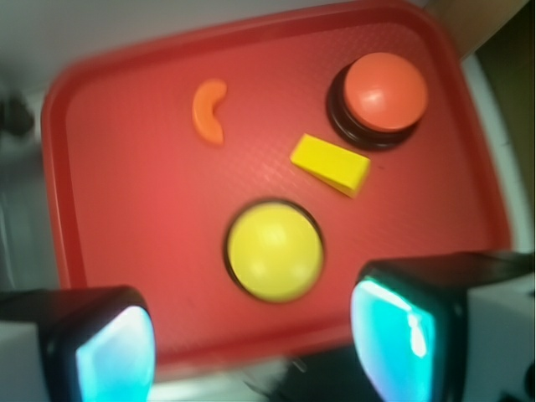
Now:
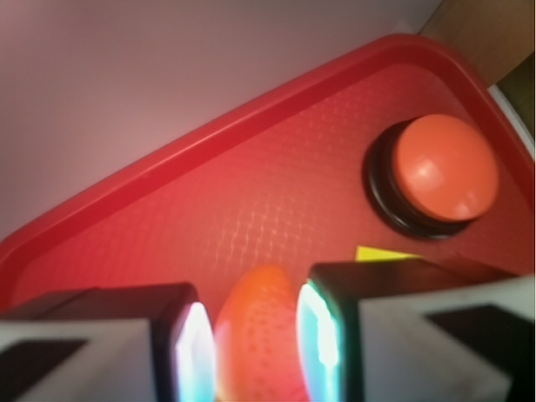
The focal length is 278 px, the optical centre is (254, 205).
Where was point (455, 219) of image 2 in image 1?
[374, 127]
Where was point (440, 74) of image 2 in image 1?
[426, 39]
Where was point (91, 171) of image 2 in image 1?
[146, 33]
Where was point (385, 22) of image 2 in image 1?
out of view
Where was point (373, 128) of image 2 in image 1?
[352, 62]
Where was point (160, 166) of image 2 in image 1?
[191, 41]
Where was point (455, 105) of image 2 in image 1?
[428, 66]
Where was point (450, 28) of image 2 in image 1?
[443, 4]
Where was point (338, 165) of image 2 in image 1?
[314, 78]
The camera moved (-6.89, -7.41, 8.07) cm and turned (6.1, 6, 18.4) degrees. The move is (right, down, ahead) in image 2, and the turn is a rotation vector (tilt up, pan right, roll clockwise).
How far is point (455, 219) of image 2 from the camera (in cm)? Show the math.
Match in image 1: (374, 127)
Lens distortion: too large to triangulate
Depth: about 16.4 cm
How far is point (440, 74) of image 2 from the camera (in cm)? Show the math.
Match in image 1: (426, 39)
Lens distortion: too large to triangulate
Depth: about 22.4 cm
